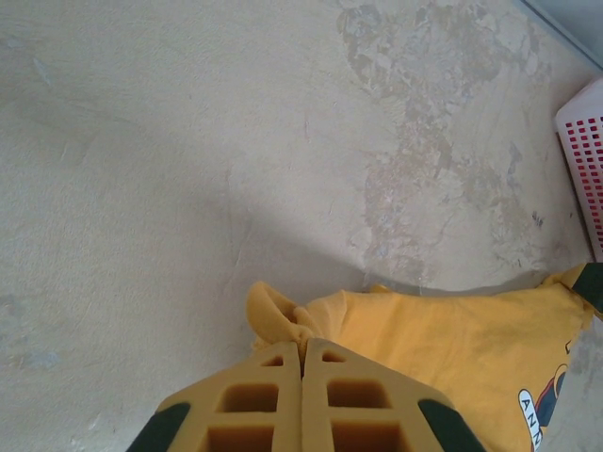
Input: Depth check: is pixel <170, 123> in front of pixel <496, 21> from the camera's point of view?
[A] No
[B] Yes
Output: B
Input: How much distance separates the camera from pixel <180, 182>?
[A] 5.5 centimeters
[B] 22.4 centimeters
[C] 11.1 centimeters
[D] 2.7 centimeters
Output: B
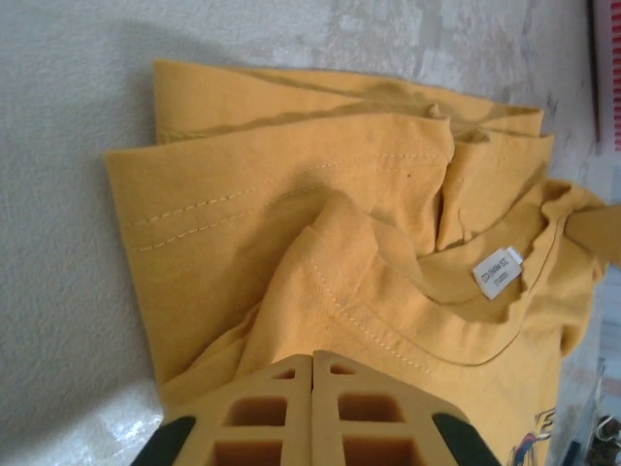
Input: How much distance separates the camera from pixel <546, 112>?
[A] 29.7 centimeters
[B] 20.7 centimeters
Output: A
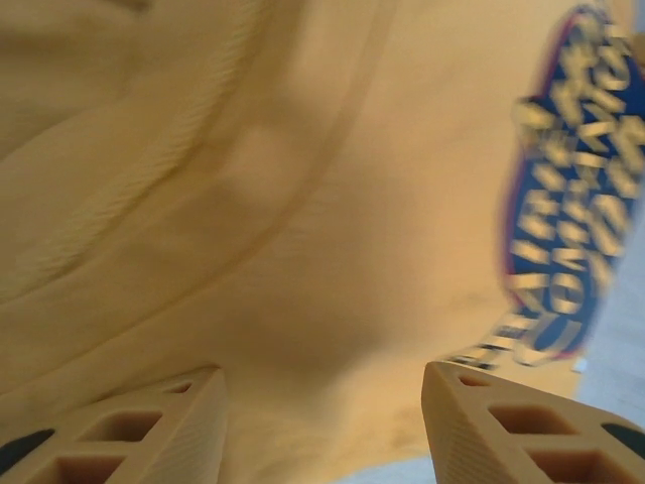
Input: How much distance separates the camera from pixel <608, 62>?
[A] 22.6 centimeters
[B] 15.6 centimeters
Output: B
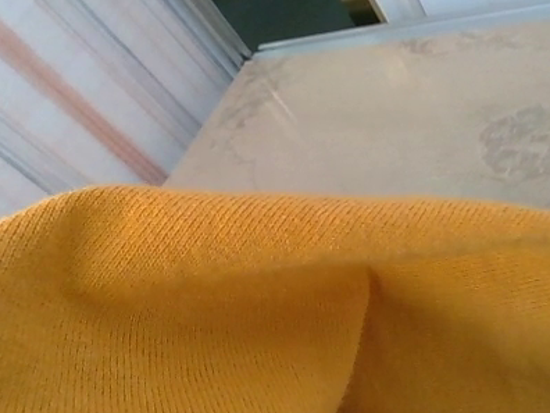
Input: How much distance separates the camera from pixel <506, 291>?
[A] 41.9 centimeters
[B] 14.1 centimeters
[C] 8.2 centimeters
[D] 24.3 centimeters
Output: C
